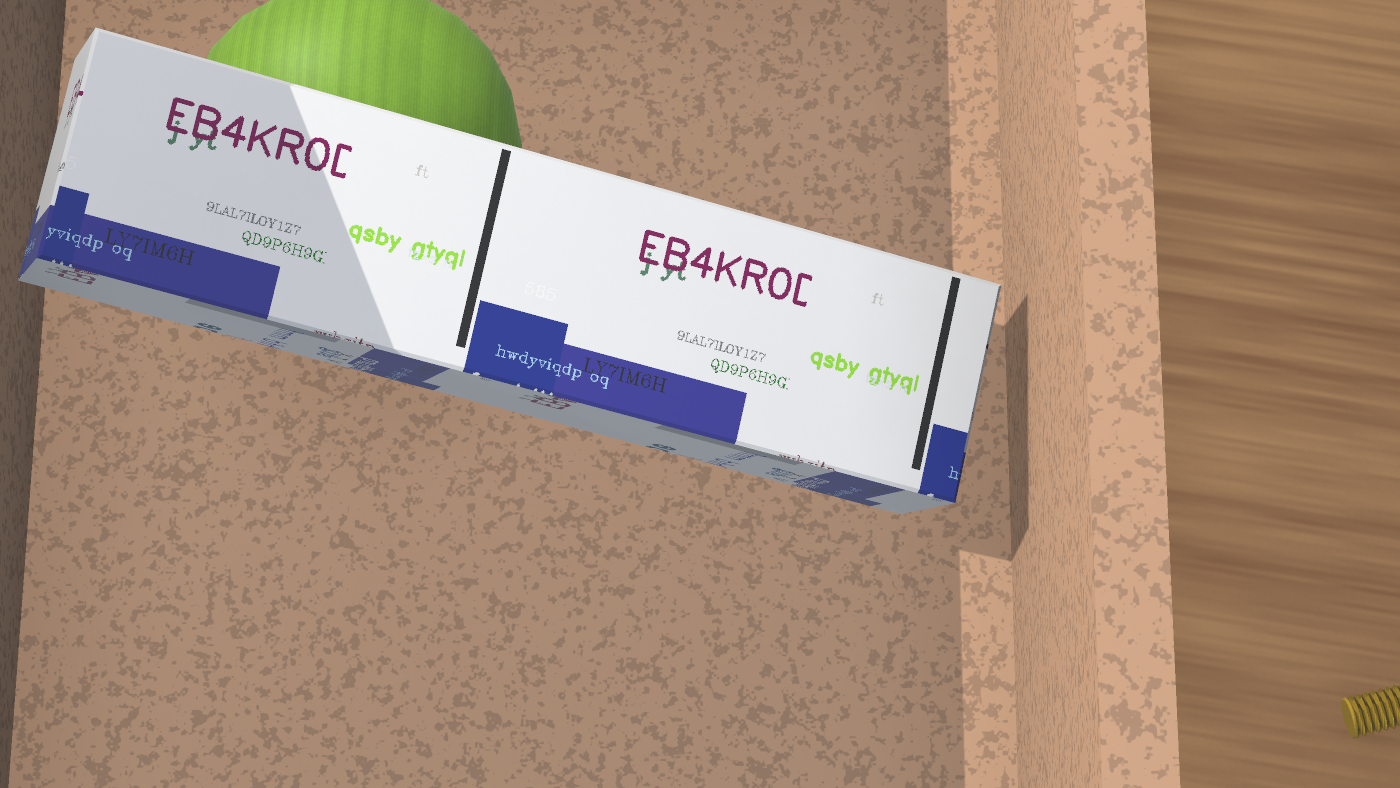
depth at the box at 507,277 (inches) ... 30.2
the box at 507,277 actual length (inches) ... 8.0
required jaw opening for the box at 507,277 (inches) ... 2.2
